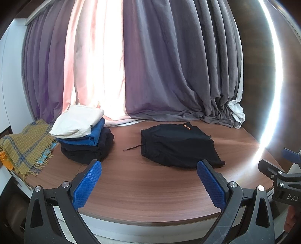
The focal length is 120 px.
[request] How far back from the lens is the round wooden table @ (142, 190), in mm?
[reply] 311 millimeters, roughly.
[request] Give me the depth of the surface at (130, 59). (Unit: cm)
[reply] About 56.9 centimeters.
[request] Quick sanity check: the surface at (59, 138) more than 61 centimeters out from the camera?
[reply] No.
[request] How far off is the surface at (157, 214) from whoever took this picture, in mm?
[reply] Maybe 235 millimeters.
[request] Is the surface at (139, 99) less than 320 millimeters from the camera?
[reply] No.
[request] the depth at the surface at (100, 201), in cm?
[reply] 26.5 centimeters.
